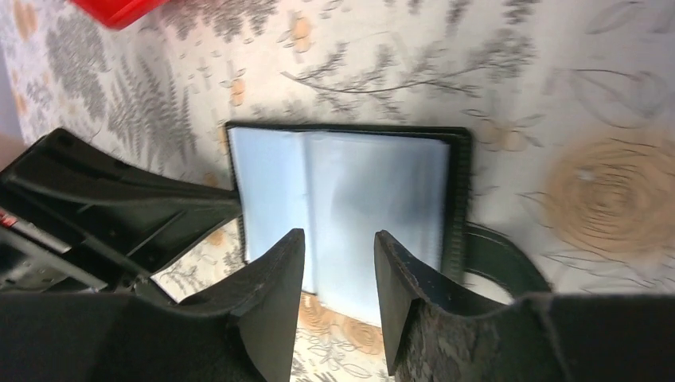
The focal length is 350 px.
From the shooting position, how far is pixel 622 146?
110 millimetres

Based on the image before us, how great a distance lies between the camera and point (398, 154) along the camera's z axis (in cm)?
15.7

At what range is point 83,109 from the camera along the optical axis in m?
0.369

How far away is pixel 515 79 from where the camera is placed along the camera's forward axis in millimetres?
123

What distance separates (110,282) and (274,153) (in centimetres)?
13.7

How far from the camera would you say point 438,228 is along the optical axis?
15.5 centimetres

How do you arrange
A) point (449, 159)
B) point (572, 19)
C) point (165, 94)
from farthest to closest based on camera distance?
point (165, 94)
point (449, 159)
point (572, 19)

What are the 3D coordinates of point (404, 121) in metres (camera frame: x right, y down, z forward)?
(0.028, -0.033, 0.153)

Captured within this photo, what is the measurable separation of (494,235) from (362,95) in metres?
0.086

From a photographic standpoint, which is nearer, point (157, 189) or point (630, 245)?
point (630, 245)

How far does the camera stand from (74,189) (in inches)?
7.55

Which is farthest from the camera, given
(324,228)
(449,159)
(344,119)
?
(324,228)

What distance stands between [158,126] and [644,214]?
31.0 cm

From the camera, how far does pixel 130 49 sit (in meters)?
0.278

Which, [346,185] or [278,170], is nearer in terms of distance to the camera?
[346,185]

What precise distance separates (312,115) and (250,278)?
4.50 inches

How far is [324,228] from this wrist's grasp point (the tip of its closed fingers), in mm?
45

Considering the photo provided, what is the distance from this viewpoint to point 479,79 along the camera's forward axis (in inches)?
5.14

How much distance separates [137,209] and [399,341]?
0.192 metres

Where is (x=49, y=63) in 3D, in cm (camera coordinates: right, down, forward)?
(-33.8, -15.3, 39.5)

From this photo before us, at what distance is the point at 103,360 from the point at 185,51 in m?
0.249

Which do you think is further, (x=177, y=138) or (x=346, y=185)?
(x=177, y=138)

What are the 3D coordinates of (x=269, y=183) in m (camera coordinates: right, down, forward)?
(-0.043, -0.007, 0.207)

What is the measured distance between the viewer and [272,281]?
8.8cm

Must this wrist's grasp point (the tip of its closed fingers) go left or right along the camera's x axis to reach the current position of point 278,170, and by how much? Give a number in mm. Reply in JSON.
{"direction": "left", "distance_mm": 35}

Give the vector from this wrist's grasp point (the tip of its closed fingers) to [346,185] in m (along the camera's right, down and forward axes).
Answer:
(0.004, -0.023, 0.028)

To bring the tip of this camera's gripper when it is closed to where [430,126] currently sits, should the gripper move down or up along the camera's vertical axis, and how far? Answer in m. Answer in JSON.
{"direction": "up", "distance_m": 0.048}
